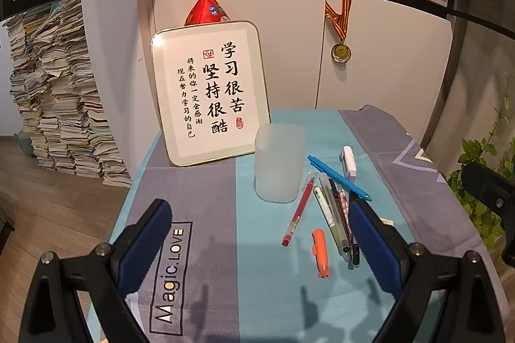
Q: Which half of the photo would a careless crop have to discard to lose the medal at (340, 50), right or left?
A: Right
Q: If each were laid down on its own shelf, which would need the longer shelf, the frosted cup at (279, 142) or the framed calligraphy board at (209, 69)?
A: The framed calligraphy board
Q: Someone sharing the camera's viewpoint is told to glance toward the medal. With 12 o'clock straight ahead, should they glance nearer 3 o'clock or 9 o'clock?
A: 3 o'clock
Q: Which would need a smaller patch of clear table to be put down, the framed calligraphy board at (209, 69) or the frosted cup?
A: The frosted cup
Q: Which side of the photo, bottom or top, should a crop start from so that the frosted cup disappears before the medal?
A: Bottom
